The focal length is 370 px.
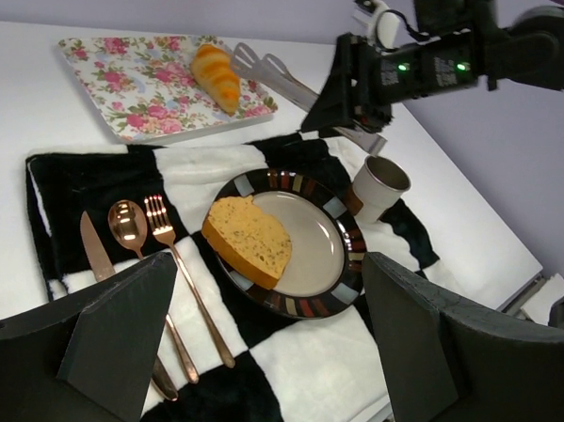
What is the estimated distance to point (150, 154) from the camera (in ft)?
1.534

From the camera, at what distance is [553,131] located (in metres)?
0.701

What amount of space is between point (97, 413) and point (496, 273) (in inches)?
28.34

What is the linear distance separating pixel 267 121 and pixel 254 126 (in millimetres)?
33

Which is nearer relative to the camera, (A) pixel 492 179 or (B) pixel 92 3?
(B) pixel 92 3

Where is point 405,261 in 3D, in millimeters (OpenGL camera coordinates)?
(187, -77, -556)

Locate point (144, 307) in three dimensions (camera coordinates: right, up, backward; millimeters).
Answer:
(-43, -31, -115)

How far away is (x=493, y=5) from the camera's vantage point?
1.102ft

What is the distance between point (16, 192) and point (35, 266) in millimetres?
93

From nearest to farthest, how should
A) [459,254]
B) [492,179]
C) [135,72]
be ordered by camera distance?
[135,72]
[459,254]
[492,179]

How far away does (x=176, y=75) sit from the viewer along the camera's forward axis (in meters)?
0.608

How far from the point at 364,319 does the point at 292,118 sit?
37.9cm

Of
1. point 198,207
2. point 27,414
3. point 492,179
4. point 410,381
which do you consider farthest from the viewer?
point 492,179

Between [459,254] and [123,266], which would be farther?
[459,254]

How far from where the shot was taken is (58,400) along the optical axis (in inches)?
2.81

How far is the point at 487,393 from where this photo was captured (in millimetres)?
61

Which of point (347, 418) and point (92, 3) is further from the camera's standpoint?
point (92, 3)

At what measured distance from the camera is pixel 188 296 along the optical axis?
1.286 ft

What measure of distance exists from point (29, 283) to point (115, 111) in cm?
26.6

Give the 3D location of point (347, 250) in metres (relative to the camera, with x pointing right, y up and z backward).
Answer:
(0.091, -0.055, -0.509)

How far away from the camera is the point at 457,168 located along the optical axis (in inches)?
32.49

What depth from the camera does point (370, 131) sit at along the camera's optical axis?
456mm

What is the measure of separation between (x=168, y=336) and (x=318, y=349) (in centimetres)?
16.9
